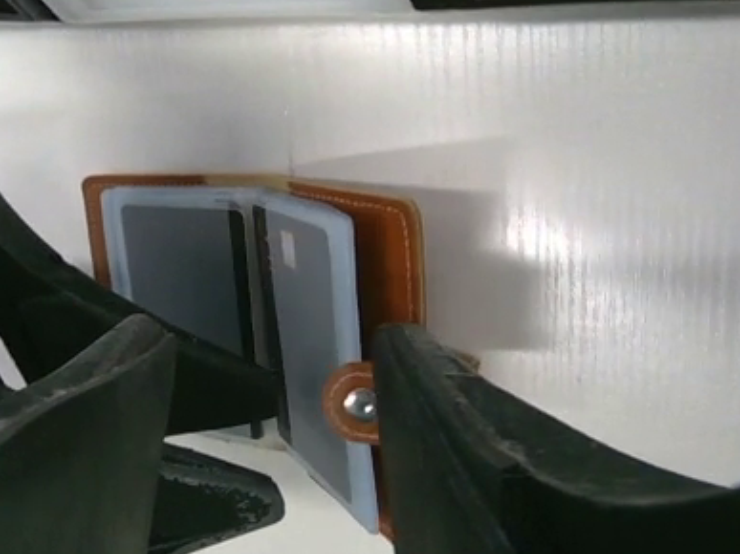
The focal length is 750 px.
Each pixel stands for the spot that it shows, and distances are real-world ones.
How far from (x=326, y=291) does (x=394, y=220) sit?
28 mm

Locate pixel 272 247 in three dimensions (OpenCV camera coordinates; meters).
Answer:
(-0.032, -0.010, 0.241)

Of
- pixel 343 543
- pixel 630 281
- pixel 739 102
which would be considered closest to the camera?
pixel 739 102

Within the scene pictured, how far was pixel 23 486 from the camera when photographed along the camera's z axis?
67 mm

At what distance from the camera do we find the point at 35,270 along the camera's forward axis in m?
0.210

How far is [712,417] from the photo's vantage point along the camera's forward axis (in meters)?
0.215

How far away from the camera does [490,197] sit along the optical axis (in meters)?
0.223

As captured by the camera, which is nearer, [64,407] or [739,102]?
[64,407]

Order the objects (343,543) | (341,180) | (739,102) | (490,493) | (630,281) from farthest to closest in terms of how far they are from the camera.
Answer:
(343,543)
(341,180)
(630,281)
(739,102)
(490,493)

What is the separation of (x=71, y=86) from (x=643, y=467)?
26.1 centimetres

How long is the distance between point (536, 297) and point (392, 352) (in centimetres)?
10.8

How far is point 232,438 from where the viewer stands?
288mm

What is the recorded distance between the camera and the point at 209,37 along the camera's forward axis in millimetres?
247

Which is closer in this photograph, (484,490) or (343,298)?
(484,490)

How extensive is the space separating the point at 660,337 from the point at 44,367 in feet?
0.584

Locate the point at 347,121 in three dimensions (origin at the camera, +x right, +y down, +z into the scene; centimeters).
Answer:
(-0.8, -4.9, 23.5)

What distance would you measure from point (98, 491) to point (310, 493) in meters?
0.199

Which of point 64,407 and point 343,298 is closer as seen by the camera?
point 64,407

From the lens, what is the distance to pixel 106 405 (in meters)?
0.095

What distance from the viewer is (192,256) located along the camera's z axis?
0.264 meters

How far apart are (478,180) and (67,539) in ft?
0.549

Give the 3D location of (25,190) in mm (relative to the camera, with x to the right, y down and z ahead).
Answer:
(-146, -37, 304)

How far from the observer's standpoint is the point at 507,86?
0.697ft
